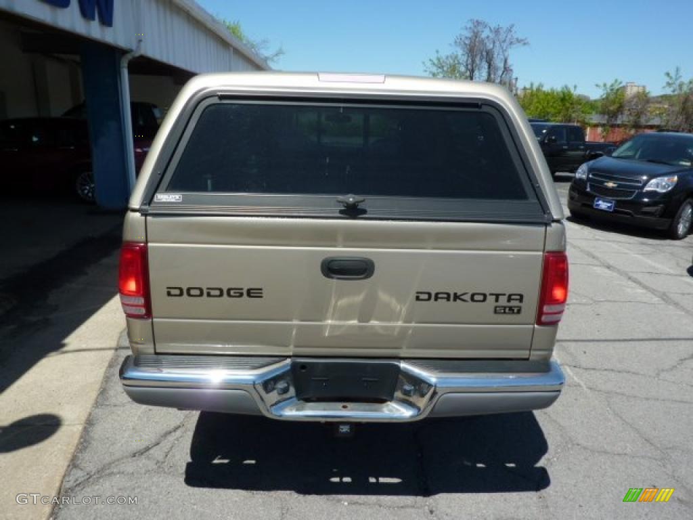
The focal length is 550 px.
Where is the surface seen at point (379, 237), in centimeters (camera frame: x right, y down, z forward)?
(15, -10, 250)

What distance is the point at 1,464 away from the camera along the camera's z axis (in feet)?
9.93

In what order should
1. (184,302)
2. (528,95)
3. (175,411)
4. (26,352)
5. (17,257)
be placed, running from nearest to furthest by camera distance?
1. (184,302)
2. (175,411)
3. (26,352)
4. (17,257)
5. (528,95)

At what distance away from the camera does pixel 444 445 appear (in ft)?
11.1

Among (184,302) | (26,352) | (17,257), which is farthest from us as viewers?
(17,257)

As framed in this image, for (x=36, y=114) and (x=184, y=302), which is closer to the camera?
(x=184, y=302)

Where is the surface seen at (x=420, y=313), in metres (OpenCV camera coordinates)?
(0.35, 0.25, 2.61)

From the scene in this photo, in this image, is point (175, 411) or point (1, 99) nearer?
point (175, 411)

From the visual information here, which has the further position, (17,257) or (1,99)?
(1,99)

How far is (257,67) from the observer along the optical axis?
1108 inches

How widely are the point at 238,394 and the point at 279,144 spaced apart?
120 centimetres

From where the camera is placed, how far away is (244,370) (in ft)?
8.35

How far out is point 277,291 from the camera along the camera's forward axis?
255 centimetres

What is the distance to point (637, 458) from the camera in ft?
10.7

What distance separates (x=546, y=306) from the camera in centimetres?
262

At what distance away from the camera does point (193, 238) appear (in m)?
2.46

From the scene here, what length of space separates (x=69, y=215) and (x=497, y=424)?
29.1ft

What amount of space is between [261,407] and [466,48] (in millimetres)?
46333

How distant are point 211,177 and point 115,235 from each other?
6.66m

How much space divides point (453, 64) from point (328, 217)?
48.2 meters

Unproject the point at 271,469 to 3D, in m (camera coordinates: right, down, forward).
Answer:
(-0.42, 1.16, 3.07)

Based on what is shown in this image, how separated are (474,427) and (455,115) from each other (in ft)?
6.63

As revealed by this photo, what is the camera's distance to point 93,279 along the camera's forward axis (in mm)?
6406
